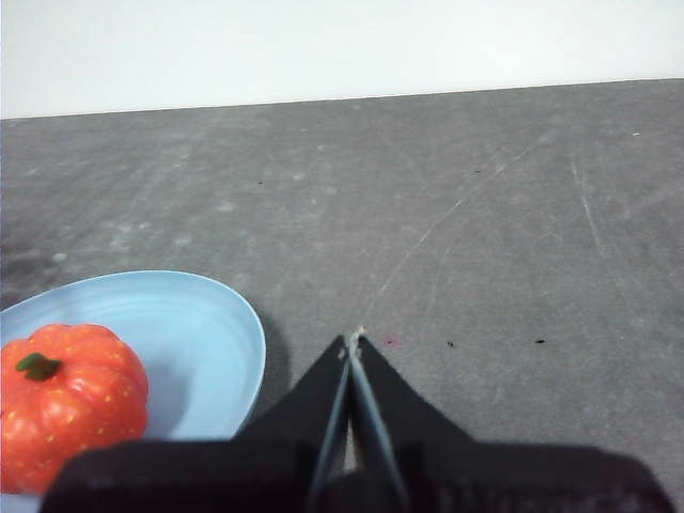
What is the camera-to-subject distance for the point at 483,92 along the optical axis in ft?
2.322

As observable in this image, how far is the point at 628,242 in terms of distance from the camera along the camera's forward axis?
14.34 inches

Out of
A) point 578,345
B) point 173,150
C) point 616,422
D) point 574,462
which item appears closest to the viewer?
point 574,462

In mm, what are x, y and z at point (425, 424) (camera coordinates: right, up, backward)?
(13, -29, -84)

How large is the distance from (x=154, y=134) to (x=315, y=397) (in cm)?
64.7

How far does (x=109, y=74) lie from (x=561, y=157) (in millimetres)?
651

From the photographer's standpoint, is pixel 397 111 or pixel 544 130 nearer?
pixel 544 130

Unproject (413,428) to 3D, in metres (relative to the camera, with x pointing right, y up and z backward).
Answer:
(0.011, -0.030, -0.082)

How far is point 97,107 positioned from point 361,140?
1.502ft

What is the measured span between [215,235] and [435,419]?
36.2 centimetres

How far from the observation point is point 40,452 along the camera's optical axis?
195 millimetres

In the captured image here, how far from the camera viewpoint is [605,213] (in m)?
0.401

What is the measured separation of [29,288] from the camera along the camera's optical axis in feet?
1.223

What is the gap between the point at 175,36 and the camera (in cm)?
70.0

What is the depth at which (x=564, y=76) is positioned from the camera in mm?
706

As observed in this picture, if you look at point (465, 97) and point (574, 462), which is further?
point (465, 97)

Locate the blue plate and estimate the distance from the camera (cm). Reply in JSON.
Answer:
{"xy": [207, 330], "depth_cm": 31.0}

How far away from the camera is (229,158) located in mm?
564

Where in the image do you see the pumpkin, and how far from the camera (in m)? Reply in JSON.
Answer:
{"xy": [70, 400], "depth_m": 0.206}
